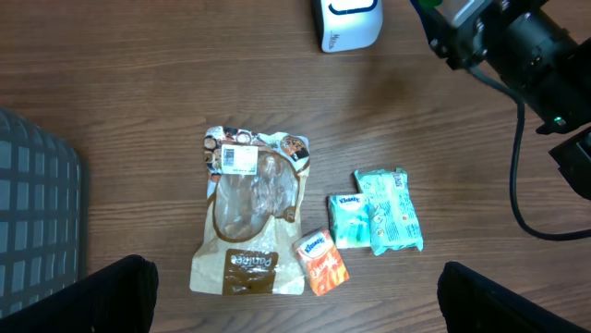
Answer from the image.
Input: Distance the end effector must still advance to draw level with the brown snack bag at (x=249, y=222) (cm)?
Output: 26.2cm.
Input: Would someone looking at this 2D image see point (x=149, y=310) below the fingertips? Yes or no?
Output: Yes.
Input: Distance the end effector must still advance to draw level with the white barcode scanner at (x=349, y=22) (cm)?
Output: 39.8cm.
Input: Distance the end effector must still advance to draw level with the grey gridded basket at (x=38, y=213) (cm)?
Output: 17.7cm.
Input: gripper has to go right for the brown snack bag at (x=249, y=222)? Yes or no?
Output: No.
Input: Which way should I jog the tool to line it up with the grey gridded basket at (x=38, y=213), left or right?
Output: Left.
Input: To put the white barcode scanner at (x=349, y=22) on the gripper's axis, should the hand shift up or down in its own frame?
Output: Up.
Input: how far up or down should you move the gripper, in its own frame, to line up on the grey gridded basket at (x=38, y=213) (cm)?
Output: 10.1cm down.
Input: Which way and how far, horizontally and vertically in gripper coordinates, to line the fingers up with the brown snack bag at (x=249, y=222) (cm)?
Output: 6.4cm left, then 17.4cm down.
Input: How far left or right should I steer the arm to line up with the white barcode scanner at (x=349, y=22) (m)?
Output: 0.074m right.
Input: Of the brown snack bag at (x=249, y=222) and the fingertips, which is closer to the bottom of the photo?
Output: The fingertips.
